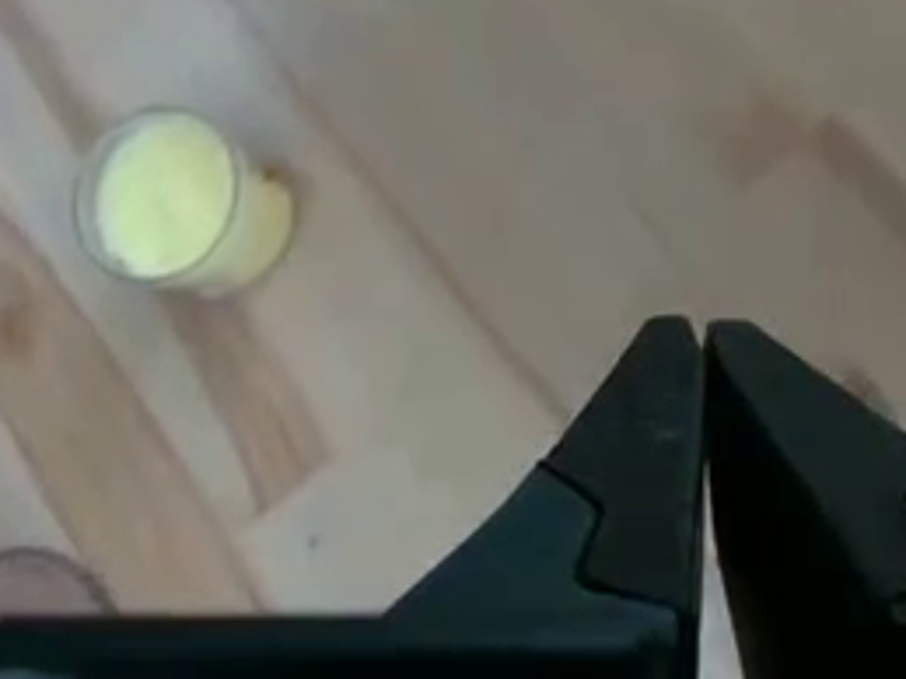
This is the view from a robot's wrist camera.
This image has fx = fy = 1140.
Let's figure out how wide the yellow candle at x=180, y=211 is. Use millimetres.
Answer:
Probably around 59 mm.
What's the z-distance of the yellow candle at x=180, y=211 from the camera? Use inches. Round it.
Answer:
That's 13 in.
